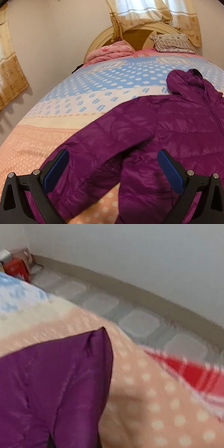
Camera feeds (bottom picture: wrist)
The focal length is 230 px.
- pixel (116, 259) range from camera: 132.1 cm
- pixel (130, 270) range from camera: 130.3 cm
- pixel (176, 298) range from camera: 119.3 cm
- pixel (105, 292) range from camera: 159.5 cm
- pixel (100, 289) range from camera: 160.3 cm
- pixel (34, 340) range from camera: 32.5 cm
